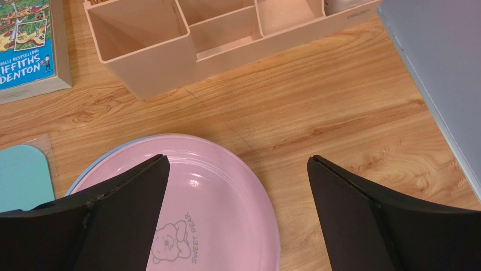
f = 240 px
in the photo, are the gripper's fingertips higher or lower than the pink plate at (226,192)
higher

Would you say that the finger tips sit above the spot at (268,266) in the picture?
yes

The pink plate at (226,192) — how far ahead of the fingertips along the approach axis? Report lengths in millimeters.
39 millimeters

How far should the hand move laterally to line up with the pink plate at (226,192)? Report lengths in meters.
0.012 meters left

